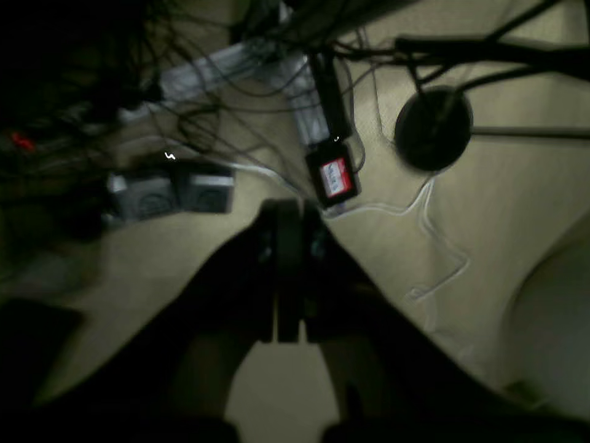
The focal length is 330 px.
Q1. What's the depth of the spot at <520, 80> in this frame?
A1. roughly 23.7cm

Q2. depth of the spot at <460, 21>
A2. roughly 21.8cm

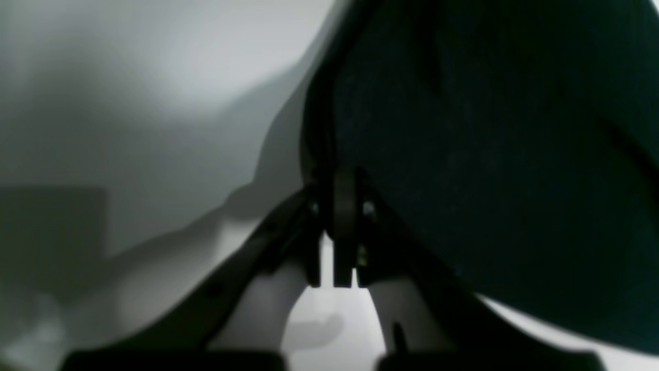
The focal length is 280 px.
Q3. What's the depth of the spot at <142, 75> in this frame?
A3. roughly 10.5cm

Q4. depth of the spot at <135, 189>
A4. roughly 10.7cm

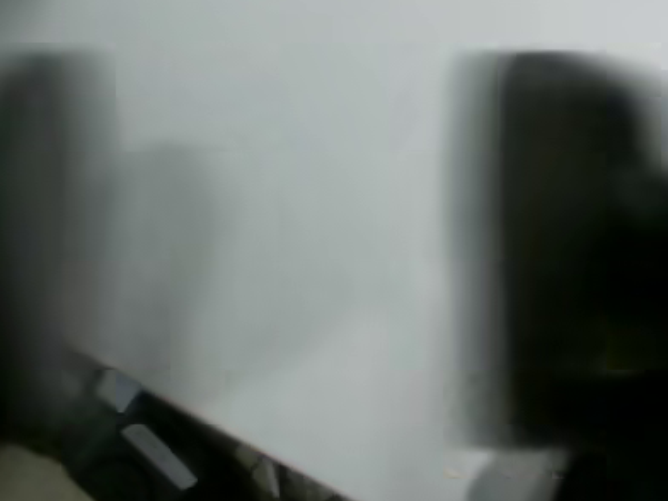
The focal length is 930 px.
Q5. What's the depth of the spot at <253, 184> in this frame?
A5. roughly 19.3cm

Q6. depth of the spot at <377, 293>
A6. roughly 19.5cm

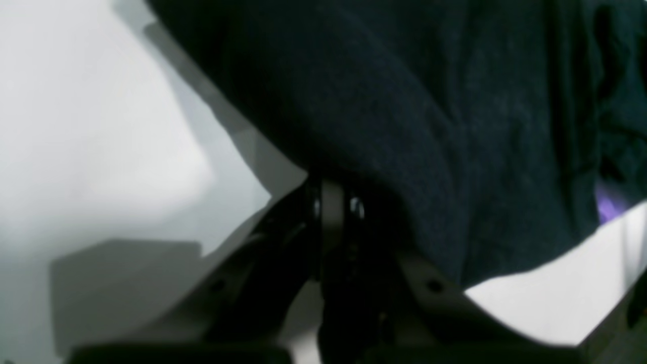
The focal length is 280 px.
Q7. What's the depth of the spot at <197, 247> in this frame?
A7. roughly 10.3cm

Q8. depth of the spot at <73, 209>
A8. roughly 8.9cm

